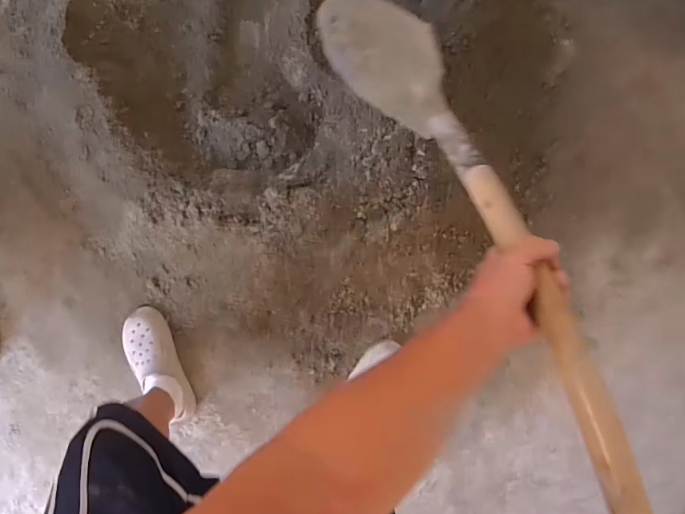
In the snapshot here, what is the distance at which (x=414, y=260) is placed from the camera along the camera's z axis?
0.96 m

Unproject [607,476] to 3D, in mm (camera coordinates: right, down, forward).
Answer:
(217, 161, 322)

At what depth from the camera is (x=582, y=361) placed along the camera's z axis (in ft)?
1.26

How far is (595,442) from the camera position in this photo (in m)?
0.34

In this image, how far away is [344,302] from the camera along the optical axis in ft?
3.25

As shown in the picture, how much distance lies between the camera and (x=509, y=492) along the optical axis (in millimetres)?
1128

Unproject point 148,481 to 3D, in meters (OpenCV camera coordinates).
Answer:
(-0.249, 0.288, 0.555)

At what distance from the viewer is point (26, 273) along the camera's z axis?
1.02 meters

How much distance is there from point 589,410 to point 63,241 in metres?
1.07

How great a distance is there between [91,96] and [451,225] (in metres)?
0.73

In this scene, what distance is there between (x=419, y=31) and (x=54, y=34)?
69.9cm

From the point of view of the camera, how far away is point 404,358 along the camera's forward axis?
1.124 feet

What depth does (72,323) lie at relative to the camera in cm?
103.2

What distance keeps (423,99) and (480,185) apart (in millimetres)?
200

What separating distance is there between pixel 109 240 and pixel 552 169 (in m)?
0.97

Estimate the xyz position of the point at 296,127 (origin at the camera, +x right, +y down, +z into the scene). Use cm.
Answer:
(-8.2, -24.8, 91.4)

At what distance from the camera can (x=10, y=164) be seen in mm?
973
